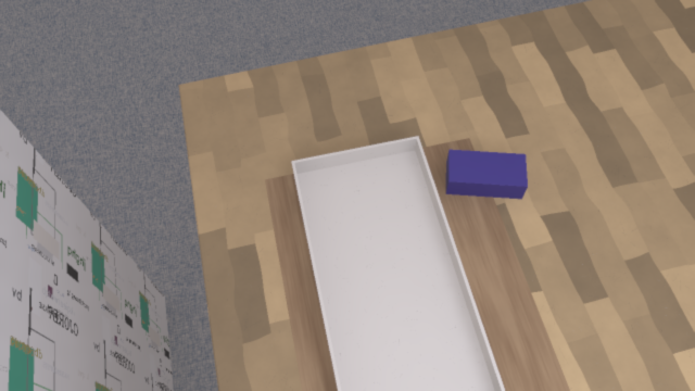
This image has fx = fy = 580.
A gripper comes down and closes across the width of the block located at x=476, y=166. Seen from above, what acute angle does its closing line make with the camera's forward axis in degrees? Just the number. 5
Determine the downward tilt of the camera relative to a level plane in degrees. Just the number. 60
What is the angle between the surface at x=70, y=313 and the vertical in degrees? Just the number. 0
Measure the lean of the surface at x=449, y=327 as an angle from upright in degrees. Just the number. 90
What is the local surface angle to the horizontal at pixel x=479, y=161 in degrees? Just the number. 0
